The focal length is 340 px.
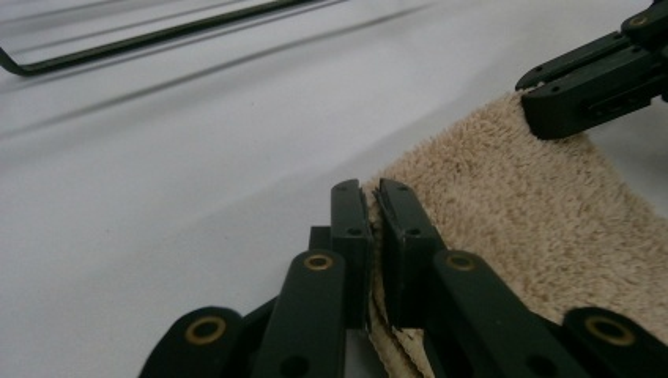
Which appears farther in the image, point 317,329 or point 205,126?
point 205,126

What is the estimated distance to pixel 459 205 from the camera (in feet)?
0.395

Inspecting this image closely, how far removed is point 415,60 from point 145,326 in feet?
0.543

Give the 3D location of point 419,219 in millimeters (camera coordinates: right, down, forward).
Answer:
(20, 7, 81)

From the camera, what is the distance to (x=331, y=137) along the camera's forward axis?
147 millimetres

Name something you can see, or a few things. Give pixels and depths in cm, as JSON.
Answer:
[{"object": "towel", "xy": [534, 213], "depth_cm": 12.3}]

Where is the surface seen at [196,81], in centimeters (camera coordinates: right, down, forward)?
(-6.0, -4.7, 14.7)

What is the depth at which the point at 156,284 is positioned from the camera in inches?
4.30

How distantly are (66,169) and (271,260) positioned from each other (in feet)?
0.261

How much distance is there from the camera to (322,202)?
0.435 feet

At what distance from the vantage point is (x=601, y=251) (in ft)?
0.387

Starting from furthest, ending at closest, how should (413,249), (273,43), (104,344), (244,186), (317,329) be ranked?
(273,43), (244,186), (104,344), (413,249), (317,329)

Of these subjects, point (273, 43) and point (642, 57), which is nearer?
point (642, 57)

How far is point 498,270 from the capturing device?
10.8 centimetres

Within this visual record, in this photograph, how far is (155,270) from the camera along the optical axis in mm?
111

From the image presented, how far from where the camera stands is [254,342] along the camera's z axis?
0.062 metres

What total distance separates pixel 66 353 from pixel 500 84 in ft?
0.698

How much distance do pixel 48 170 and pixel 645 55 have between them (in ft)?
0.693
